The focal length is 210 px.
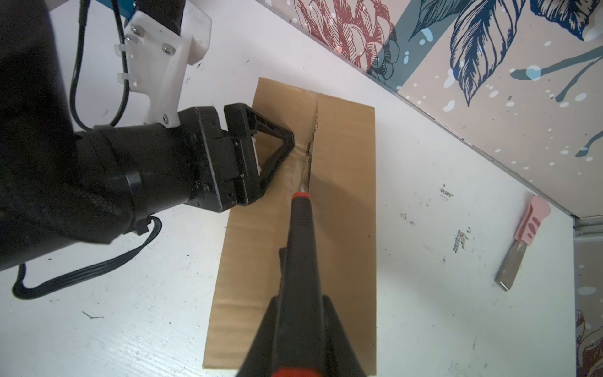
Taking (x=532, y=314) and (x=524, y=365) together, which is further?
(x=532, y=314)

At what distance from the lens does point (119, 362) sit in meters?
0.250

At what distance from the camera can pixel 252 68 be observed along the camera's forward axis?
0.417 metres

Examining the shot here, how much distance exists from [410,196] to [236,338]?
1.259ft

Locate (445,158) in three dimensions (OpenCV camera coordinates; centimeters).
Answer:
(32.2, -5.6, 46.8)

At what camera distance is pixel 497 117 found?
1.518 feet

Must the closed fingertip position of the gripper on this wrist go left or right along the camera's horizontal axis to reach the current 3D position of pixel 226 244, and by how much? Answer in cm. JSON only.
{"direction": "left", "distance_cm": 5.7}

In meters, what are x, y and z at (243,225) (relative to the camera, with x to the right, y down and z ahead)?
(-0.047, 0.030, 0.172)

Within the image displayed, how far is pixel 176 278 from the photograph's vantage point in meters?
0.287

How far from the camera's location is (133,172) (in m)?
0.121

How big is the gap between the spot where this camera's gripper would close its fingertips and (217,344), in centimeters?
9.3

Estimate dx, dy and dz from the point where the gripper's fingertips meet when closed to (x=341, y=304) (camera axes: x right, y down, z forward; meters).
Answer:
(0.033, 0.038, 0.073)

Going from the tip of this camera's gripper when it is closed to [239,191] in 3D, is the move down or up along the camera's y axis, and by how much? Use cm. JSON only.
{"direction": "up", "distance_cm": 4.6}

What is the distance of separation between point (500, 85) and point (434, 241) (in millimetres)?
320

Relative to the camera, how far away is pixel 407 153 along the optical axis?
44.6cm

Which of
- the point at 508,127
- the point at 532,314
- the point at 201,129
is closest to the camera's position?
the point at 201,129

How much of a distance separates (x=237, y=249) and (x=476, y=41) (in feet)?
1.720

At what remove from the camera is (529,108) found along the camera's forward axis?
42.3cm

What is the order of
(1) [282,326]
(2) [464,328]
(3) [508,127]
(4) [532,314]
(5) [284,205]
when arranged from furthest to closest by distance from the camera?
(3) [508,127] → (4) [532,314] → (2) [464,328] → (5) [284,205] → (1) [282,326]

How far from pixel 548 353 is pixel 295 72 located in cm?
69.3

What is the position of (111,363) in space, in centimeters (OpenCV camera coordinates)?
(-22.3, 19.6, 24.8)

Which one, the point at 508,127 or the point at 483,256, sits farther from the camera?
the point at 508,127

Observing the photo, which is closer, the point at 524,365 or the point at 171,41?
the point at 171,41

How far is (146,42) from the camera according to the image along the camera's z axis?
5.42 inches

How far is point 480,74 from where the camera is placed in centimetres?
42.1

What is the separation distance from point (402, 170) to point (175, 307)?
441mm

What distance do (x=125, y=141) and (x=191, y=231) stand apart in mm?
212
